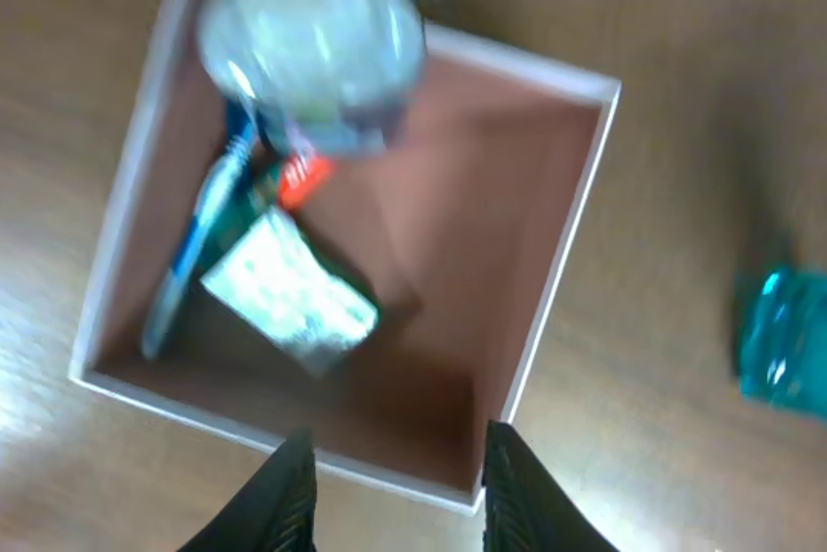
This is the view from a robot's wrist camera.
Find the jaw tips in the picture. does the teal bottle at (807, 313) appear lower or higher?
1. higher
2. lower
1.
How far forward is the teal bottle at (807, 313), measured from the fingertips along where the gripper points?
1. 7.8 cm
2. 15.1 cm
2.
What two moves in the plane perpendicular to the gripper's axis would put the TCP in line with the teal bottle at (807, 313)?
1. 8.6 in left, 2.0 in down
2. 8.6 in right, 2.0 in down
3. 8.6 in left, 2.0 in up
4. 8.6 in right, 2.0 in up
2.
